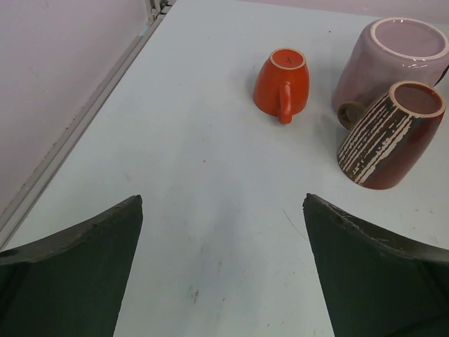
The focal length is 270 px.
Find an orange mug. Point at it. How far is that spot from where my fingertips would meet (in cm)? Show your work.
Where the fingertips would meet: pixel (222, 199), depth ≈ 14.9 cm
Orange mug: pixel (281, 90), depth ≈ 28.9 cm
Ahead = object depth - fingertip depth = 28.9 - 14.9 = 14.0 cm
Right of the fingertips ≈ 6.1 cm
Down from the fingertips ≈ -9.7 cm
Distance = √(ahead² + right² + down²) = √(14.0² + 6.1² + (-9.7)²) = 18.1 cm
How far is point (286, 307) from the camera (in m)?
0.201
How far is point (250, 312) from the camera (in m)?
0.200
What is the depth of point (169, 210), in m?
0.249
